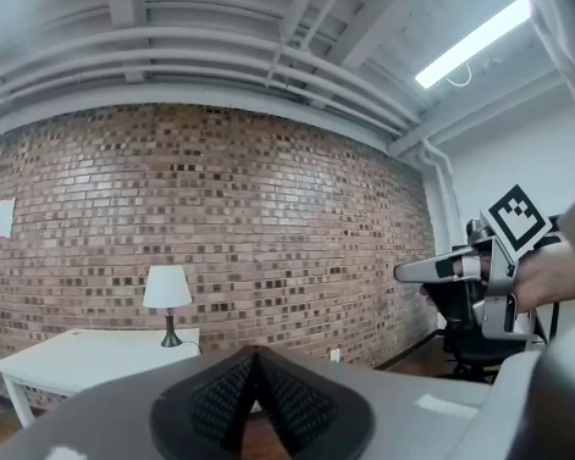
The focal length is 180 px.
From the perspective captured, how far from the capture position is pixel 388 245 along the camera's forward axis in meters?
1.81

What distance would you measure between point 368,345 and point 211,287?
57.78 inches

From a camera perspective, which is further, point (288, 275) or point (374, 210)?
point (374, 210)

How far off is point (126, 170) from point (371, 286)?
2.12 m

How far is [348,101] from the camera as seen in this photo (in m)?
1.83

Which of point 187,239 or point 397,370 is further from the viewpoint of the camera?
point 397,370

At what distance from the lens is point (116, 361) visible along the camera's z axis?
0.38 m

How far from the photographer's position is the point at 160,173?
3.268 ft

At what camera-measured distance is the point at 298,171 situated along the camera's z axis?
147.6cm

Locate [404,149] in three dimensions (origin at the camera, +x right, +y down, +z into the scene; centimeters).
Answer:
(147.4, -102.0, 213.1)

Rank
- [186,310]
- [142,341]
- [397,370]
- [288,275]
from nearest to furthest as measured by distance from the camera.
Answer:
[142,341], [186,310], [288,275], [397,370]

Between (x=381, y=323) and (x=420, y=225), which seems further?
(x=420, y=225)

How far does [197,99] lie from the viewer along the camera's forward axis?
4.076 feet

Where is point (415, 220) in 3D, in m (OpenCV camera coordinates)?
(1.634, -0.159, 2.201)

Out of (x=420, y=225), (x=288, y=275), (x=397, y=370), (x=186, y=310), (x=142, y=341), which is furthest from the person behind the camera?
(x=420, y=225)

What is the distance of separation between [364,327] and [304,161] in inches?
59.48

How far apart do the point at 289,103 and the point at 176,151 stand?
119.0 centimetres

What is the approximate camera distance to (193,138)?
3.780ft

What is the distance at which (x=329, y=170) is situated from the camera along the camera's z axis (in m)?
1.64

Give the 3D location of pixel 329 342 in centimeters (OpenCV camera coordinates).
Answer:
(34.9, 85.1, 126.8)

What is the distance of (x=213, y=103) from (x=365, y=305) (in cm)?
213.0

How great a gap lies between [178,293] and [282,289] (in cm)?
70.7

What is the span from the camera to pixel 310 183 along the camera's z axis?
4.925 feet
